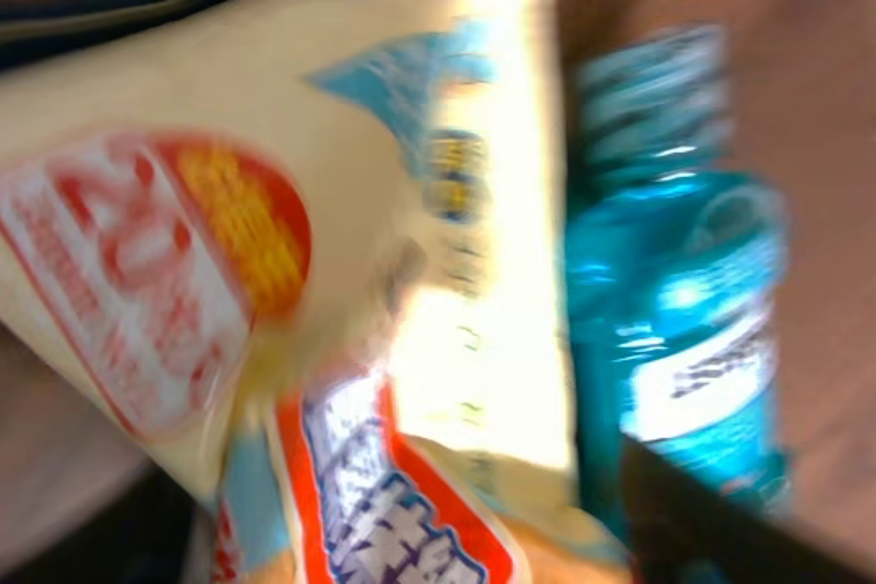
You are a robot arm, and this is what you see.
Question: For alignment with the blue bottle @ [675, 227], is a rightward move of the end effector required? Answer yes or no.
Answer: yes

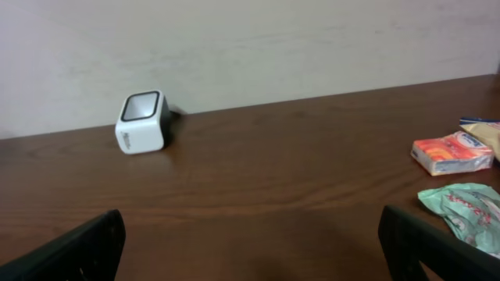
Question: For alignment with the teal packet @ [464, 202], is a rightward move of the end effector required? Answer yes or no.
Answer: yes

